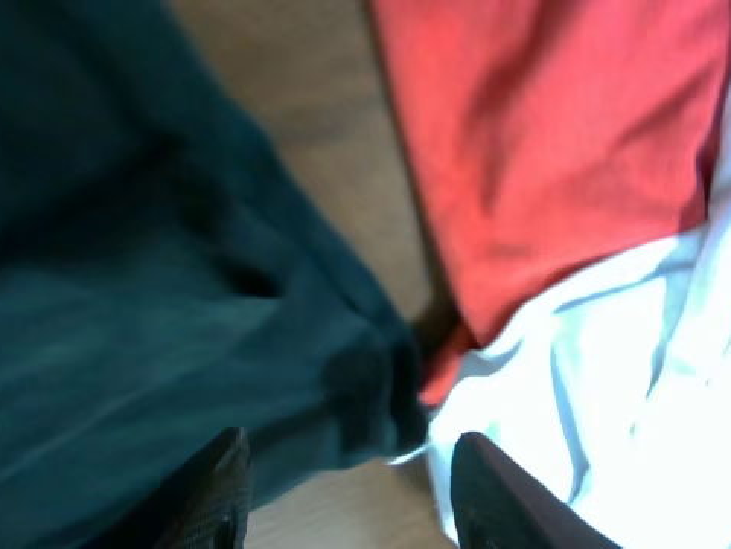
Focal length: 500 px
Input: Can you estimate how far the spot at pixel (35, 313) is from the spot at pixel (241, 377)? I need it in meters.
Output: 0.070 metres.
Input: Less than 0.27 metres from the camera: is that where the spot at pixel (49, 37) is?
Output: Yes.
Input: Tell me how far into the scene the spot at pixel (60, 351) sits, measured from the camera. I need it in meters.
Output: 0.164 metres.
